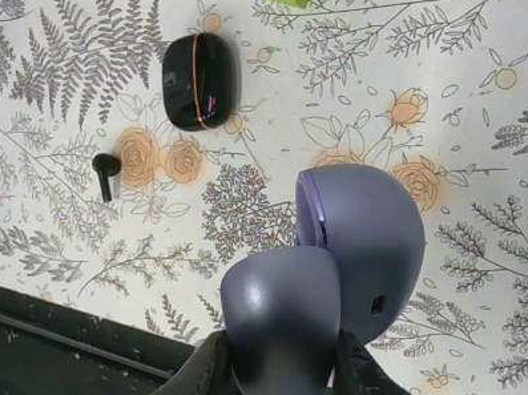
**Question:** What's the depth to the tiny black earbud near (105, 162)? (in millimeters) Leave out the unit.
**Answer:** 375

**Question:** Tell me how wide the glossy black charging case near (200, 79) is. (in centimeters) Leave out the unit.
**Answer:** 4.1

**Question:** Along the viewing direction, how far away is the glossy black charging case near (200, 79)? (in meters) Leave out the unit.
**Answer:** 0.317

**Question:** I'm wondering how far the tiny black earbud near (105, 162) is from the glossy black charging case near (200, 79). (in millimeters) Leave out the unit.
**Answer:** 98

